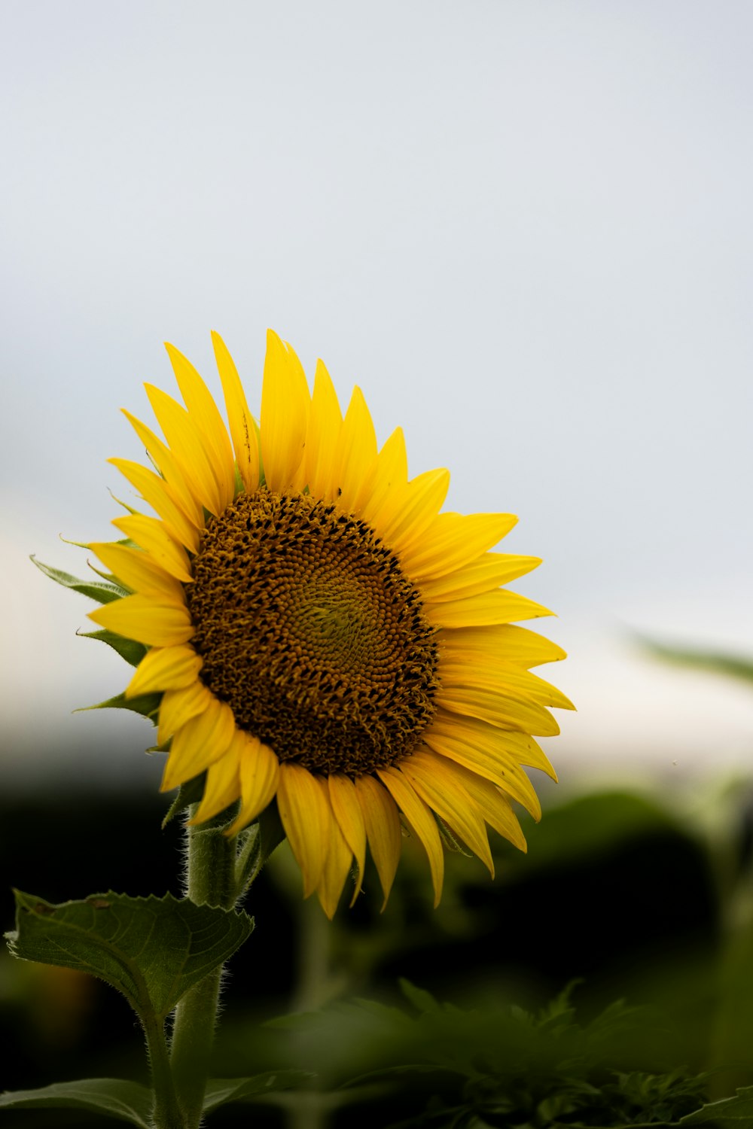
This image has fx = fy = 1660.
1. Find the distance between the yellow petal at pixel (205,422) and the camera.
The photo places the yellow petal at pixel (205,422) at a depth of 48.9 centimetres.
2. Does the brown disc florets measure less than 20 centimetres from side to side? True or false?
true
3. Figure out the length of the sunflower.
The longest visible dimension of the sunflower is 18.4 centimetres.
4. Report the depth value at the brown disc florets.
The photo places the brown disc florets at a depth of 48.6 centimetres.
